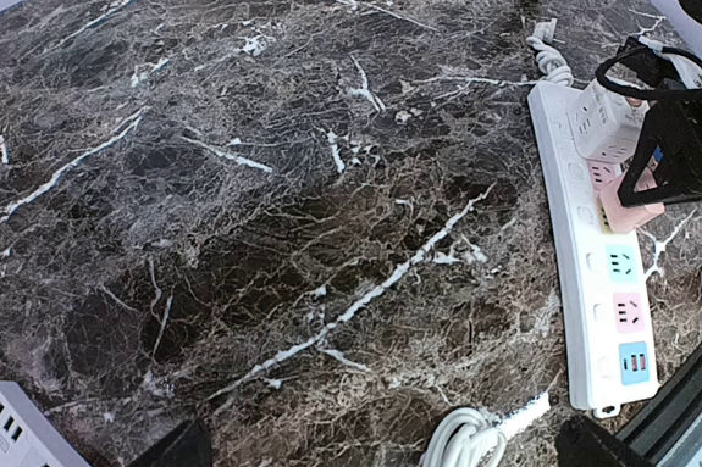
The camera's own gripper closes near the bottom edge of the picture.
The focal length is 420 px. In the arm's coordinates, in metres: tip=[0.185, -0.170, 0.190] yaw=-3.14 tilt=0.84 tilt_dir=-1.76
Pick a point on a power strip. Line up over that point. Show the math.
Power strip: at (608, 334)
Spot straight below the gripper: (331, 414)
Error right in the image ≈ 0.207 m
Error up in the image ≈ 0.046 m
Image right, in the arm's axes = (cos(yaw), sin(yaw)) = (cos(-3.14), sin(-3.14)) = (-1.000, -0.002)
Image up, in the arm's axes = (-sin(yaw), cos(yaw)) = (0.002, -1.000)
Move = error right × image right + error up × image up = 0.207 × (-1.000, -0.002) + 0.046 × (0.002, -1.000) = (-0.207, -0.046) m
New position = tip + move = (0.185, -0.170) + (-0.207, -0.046) = (-0.022, -0.216) m
Distance to move = √((-0.207)² + (-0.046)²) = 0.212 m
Lined up before the move (within 0.02 m)? 0.212 ≥ 0.02, so no
